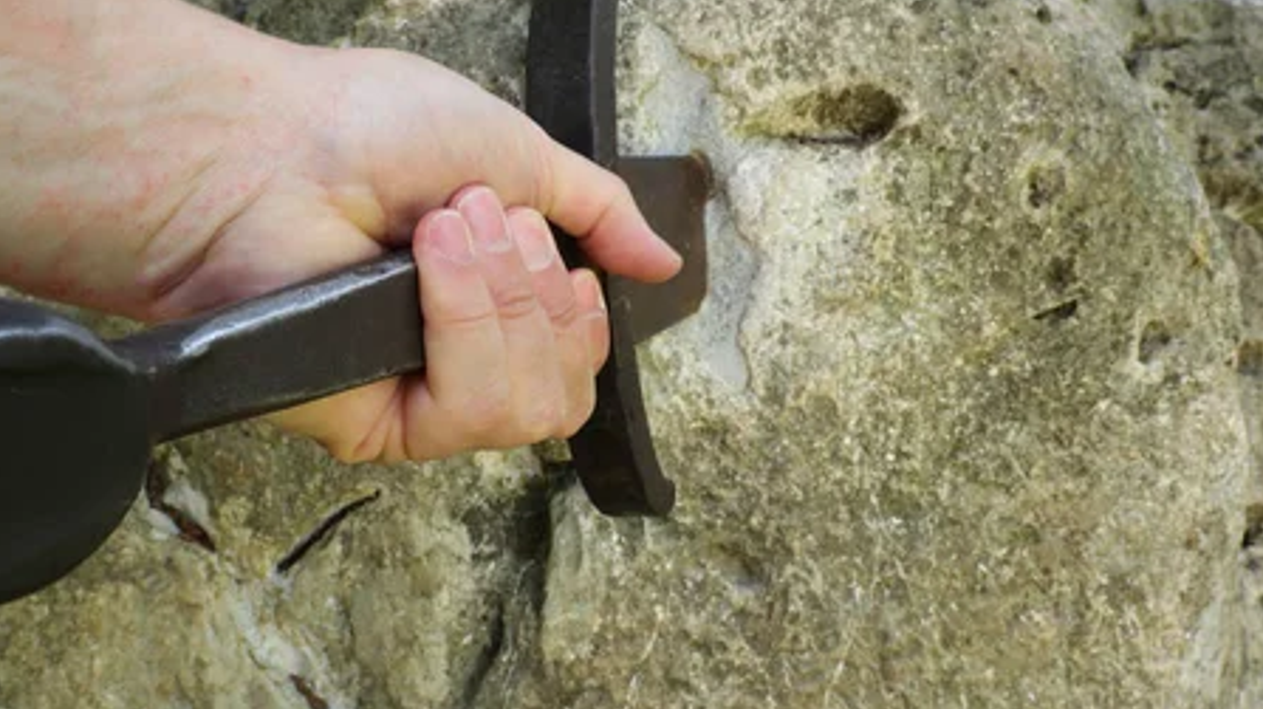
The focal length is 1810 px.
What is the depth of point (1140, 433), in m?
0.83
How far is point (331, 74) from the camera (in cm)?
69.6
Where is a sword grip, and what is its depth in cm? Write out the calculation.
Pixel: (281, 348)
Opposite edges: (148, 388), (419, 306)
Span in pixels = sqrt((419 - 148)^2 + (388 - 306)^2) = 283 px
Real span: about 9.0 cm
Distance from the camera = focal length * real span / span in pixels = 1810 * 9.0 / 283 = 57.6 cm
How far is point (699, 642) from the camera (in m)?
0.82
